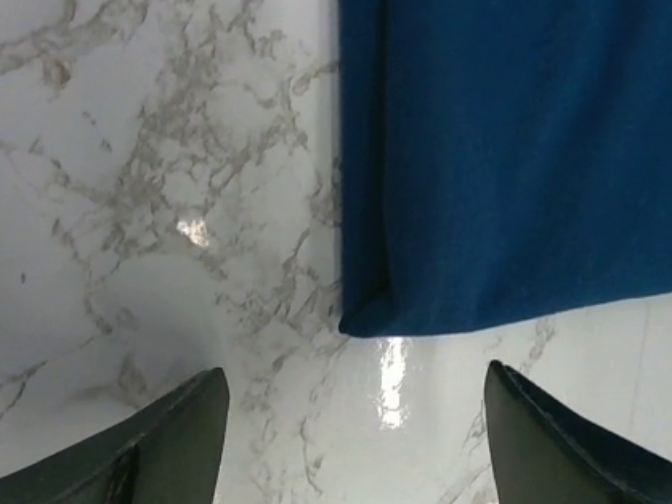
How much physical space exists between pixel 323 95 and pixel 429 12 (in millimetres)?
34

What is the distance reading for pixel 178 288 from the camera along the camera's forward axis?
0.144m

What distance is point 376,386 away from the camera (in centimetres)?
17.6

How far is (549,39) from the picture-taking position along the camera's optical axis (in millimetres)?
180

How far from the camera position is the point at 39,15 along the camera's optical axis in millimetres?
124

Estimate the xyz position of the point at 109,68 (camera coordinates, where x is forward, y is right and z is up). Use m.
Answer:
(0.131, -0.045, 0.037)

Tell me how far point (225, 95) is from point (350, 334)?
67mm

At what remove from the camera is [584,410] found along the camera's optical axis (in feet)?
0.743

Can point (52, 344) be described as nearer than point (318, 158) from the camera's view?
Yes

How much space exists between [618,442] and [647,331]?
163 millimetres

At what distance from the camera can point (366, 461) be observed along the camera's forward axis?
179 mm

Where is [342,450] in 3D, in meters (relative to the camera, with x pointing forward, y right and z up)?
(0.174, 0.002, -0.056)

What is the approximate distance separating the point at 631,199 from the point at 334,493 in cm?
13.1

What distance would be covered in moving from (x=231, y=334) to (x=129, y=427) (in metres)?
0.049

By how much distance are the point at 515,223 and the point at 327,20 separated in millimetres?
76

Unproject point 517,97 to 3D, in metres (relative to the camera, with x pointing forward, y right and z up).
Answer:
(0.177, 0.050, 0.043)

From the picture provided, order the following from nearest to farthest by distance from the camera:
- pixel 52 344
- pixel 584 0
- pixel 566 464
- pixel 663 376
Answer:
1. pixel 566 464
2. pixel 52 344
3. pixel 584 0
4. pixel 663 376

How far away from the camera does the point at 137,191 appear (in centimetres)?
13.7

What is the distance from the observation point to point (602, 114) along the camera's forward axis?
0.192 m

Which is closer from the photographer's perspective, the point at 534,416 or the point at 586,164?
the point at 534,416

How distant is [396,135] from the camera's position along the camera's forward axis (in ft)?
0.517

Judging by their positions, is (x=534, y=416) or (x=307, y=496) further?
(x=307, y=496)

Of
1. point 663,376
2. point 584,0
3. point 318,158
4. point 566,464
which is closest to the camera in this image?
point 566,464
